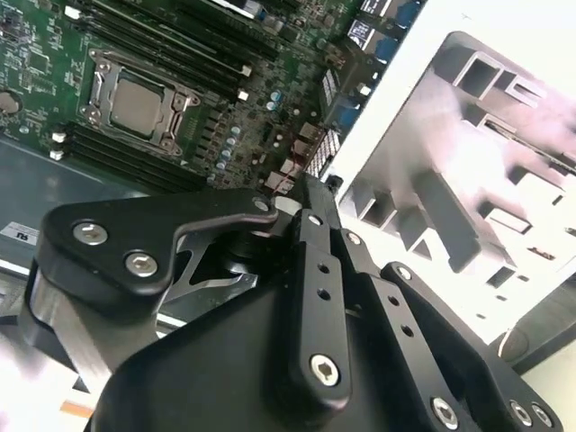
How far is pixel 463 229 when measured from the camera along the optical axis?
0.288m

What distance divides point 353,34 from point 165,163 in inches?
8.51

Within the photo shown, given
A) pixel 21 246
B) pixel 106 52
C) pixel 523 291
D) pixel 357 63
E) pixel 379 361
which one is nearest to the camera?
pixel 379 361

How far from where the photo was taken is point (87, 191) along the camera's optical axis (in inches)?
13.89

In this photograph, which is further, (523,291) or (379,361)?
(523,291)

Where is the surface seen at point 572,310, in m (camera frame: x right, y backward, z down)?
(1.267, -1.561, 0.433)

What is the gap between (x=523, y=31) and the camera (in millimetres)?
305

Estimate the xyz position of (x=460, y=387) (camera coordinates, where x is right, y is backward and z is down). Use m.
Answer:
(0.046, -0.094, 0.046)

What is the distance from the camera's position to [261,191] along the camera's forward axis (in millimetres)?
378

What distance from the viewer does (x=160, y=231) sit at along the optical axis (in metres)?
0.085

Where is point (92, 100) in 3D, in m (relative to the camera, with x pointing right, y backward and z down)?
(-0.181, -0.328, -0.105)

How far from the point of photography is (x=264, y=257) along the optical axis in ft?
0.378

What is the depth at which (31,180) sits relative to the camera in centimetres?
33.0

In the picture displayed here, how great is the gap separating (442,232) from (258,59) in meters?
0.220

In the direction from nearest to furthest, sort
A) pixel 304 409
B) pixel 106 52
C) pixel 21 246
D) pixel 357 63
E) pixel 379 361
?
pixel 304 409, pixel 379 361, pixel 357 63, pixel 21 246, pixel 106 52

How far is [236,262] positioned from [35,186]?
0.307 m

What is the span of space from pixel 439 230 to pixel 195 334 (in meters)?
0.293

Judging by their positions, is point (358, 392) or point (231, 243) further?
point (231, 243)

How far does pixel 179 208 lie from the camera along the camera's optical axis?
0.095 m

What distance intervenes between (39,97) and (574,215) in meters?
0.578

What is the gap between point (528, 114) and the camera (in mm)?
336

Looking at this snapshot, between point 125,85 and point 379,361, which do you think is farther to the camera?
point 125,85

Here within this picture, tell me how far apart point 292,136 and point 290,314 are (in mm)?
277
